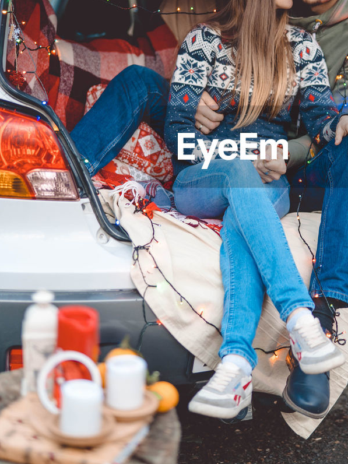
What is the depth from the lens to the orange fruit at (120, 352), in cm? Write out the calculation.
Edge pixels: (104, 361), (138, 354)
True span across the view ≈ 8.6 cm
Span in pixels = √((138 - 104)² + (361 - 354)²) = 35 px
Focal length ≈ 670 px
Distance from the camera = focal length · true span / span in pixels = 670 · 8.6 / 35 = 164.6 cm
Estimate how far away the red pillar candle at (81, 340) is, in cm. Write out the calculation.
Edge pixels: (77, 305), (77, 378)
True span across the view ≈ 16.1 cm
Span in pixels = 378 - 305 = 73 px
Distance from the camera = focal length · true span / span in pixels = 670 · 16.1 / 73 = 147.8 cm
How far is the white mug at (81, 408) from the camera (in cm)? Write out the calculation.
Edge pixels: (81, 379), (81, 437)
True span across the view ≈ 11.5 cm
Span in pixels = 437 - 379 = 58 px
Distance from the camera = focal length · true span / span in pixels = 670 · 11.5 / 58 = 132.8 cm
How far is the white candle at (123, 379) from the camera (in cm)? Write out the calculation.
Edge pixels: (127, 354), (127, 410)
True span across the view ≈ 12.0 cm
Span in pixels = 410 - 354 = 56 px
Distance from the camera = focal length · true span / span in pixels = 670 · 12.0 / 56 = 143.6 cm
